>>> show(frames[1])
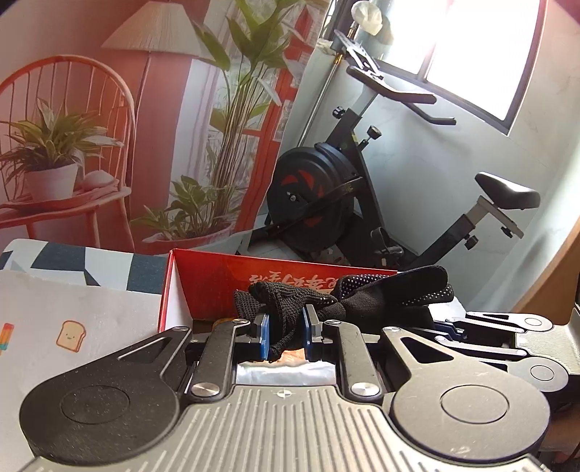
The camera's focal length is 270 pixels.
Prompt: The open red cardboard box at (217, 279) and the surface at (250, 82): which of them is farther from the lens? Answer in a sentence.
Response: Of the open red cardboard box at (217, 279) and the surface at (250, 82), the one with the larger depth is the surface at (250, 82).

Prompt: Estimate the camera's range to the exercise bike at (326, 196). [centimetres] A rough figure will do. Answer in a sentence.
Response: As far as I can tell, the exercise bike at (326, 196) is 109 centimetres from the camera.

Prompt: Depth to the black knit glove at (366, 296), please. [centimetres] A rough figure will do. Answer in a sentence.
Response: From where the picture was taken, the black knit glove at (366, 296) is about 20 centimetres away.

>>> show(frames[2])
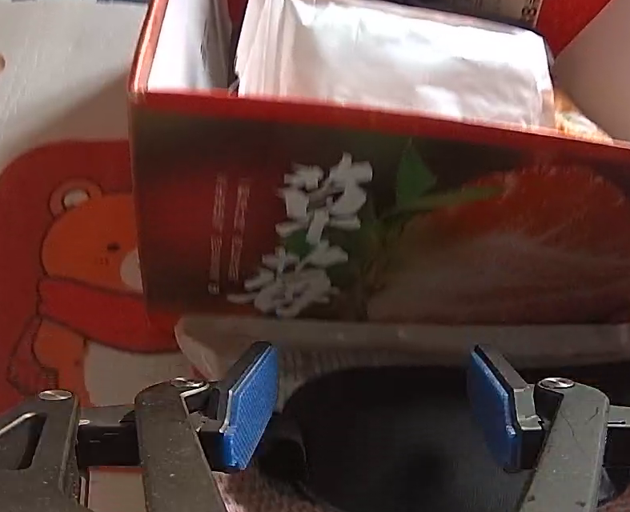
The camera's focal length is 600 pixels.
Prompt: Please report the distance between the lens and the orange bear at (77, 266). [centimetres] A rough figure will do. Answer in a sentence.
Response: The image puts the orange bear at (77, 266) at a depth of 27 centimetres.

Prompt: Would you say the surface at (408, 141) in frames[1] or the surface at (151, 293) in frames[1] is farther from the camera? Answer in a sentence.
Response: Of the surface at (408, 141) in frames[1] and the surface at (151, 293) in frames[1], the one with the larger depth is the surface at (408, 141) in frames[1].

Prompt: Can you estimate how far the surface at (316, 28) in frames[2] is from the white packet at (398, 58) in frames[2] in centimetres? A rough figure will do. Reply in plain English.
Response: Straight-line distance, the white packet at (398, 58) in frames[2] to the surface at (316, 28) in frames[2]: 4 centimetres.

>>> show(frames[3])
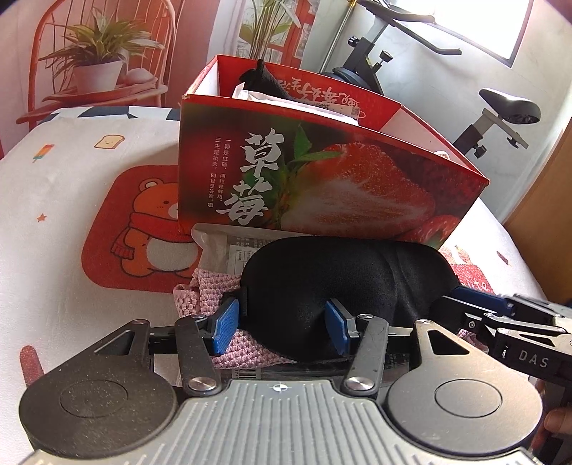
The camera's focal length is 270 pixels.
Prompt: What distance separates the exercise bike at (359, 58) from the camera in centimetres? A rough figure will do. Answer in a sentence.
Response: In camera coordinates, the exercise bike at (359, 58) has a depth of 92 centimetres.

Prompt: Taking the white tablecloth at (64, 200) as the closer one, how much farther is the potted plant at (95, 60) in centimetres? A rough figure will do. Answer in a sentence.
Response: Measured from the camera, the potted plant at (95, 60) sits behind the white tablecloth at (64, 200) by 22 centimetres.

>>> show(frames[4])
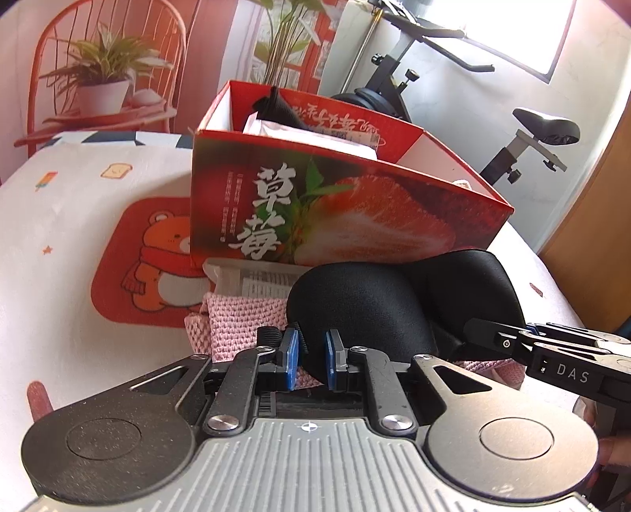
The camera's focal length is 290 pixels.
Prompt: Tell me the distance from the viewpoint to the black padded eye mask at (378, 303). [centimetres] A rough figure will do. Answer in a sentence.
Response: Seen from the camera, the black padded eye mask at (378, 303) lies at a depth of 19 centimetres.

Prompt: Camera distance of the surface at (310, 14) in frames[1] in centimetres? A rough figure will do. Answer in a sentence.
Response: The surface at (310, 14) in frames[1] appears at a camera distance of 60 centimetres.

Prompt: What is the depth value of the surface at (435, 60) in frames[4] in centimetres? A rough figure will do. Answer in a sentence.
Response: As far as I can tell, the surface at (435, 60) in frames[4] is 103 centimetres from the camera.

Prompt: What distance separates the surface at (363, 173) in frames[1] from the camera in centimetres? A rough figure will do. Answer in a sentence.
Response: The depth at the surface at (363, 173) in frames[1] is 100 centimetres.

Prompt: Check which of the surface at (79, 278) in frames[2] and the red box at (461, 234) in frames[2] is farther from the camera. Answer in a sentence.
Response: From the camera's viewpoint, the farther of the surface at (79, 278) in frames[2] and the red box at (461, 234) in frames[2] is the surface at (79, 278) in frames[2].

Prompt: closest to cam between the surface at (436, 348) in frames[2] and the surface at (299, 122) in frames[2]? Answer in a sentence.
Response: Between the surface at (436, 348) in frames[2] and the surface at (299, 122) in frames[2], the one more in the foreground is the surface at (299, 122) in frames[2].

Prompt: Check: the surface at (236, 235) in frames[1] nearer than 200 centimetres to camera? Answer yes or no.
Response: yes

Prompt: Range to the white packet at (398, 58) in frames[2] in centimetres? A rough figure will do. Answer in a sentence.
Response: The white packet at (398, 58) in frames[2] has a depth from the camera of 24 centimetres.

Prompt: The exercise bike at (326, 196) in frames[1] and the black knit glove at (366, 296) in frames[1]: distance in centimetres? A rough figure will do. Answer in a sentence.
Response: The distance separating the exercise bike at (326, 196) in frames[1] and the black knit glove at (366, 296) in frames[1] is roughly 93 centimetres.

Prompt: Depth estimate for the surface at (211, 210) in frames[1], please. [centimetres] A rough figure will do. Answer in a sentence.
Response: Measured from the camera, the surface at (211, 210) in frames[1] is 87 centimetres away.

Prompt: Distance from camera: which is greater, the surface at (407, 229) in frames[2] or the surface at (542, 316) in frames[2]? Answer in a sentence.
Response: Of the surface at (407, 229) in frames[2] and the surface at (542, 316) in frames[2], the camera is farther from the surface at (542, 316) in frames[2].

